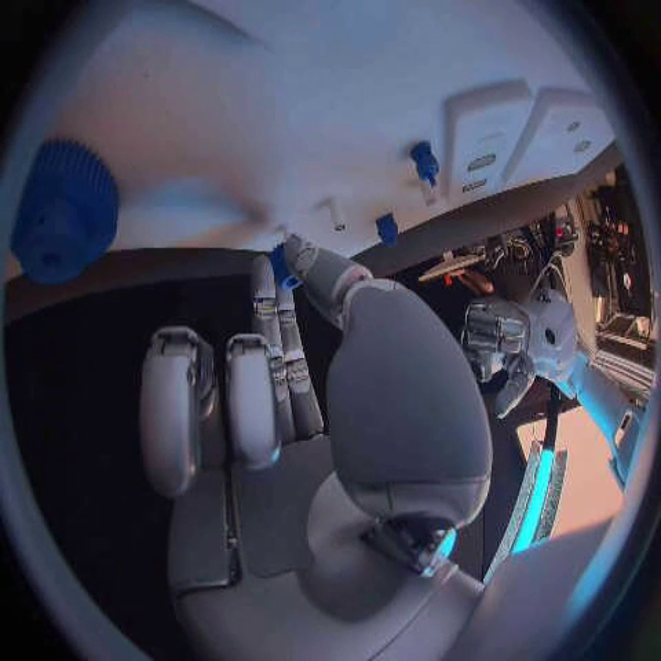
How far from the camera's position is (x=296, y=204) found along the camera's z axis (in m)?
0.11

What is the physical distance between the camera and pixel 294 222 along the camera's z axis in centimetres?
13.4

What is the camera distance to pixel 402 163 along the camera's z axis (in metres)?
0.10

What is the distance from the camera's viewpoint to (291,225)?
0.14m

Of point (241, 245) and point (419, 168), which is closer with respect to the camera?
point (419, 168)

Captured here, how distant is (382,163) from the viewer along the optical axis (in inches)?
3.70

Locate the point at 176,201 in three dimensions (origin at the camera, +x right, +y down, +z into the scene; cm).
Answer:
(-7.4, -5.2, 6.7)

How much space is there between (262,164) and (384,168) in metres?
0.08

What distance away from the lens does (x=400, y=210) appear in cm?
16.3

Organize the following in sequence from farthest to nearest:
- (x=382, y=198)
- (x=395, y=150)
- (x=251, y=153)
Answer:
(x=382, y=198)
(x=395, y=150)
(x=251, y=153)

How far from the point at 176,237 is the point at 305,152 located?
0.288 feet

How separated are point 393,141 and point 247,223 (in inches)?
3.96

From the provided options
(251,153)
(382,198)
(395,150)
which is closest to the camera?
(251,153)

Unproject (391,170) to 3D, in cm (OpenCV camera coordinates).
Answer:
(4.5, -8.6, 10.2)

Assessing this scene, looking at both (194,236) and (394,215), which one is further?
(394,215)

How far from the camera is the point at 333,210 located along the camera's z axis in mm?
122

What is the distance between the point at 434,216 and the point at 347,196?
0.15 meters

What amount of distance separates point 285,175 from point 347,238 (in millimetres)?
129

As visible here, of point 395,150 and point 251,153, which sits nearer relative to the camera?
point 251,153

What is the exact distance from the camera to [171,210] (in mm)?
69

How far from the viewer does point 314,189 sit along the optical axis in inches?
4.12

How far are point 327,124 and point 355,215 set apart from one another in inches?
3.84

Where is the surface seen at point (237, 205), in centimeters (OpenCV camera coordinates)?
(-5.1, -5.9, 9.3)
